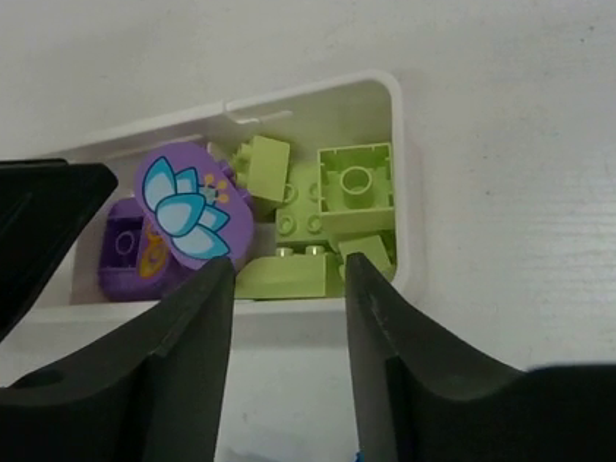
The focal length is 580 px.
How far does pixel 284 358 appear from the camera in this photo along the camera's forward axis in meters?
0.295

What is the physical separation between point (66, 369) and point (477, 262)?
0.212 meters

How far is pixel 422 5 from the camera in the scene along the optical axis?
304 mm

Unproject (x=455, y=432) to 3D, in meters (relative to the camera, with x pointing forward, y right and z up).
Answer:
(0.047, 0.012, -0.016)

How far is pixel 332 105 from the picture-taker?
0.259 metres

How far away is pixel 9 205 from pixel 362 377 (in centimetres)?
15.6

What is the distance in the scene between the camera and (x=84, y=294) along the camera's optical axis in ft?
1.052

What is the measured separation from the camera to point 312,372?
28.6 centimetres

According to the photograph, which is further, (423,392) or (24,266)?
(24,266)

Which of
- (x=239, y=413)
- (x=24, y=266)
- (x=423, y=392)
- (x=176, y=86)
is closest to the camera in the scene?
(x=423, y=392)

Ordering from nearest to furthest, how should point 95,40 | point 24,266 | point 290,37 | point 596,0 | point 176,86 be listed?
point 24,266
point 596,0
point 290,37
point 176,86
point 95,40

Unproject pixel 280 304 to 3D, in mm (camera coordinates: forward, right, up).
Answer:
(235, -11, -29)

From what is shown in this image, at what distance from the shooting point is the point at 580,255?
0.243 meters

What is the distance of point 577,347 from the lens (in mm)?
236

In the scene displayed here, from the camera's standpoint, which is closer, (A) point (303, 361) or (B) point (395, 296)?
(B) point (395, 296)

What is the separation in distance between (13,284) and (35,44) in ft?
1.057

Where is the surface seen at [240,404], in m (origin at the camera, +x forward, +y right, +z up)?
(0.300, -0.034, -0.088)

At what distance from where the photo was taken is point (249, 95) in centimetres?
34.4

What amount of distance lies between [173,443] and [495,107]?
0.233 metres

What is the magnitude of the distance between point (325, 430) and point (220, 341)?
0.163m

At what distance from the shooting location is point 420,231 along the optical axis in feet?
0.902

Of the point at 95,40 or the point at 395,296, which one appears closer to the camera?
the point at 395,296

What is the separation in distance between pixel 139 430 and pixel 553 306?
0.692ft
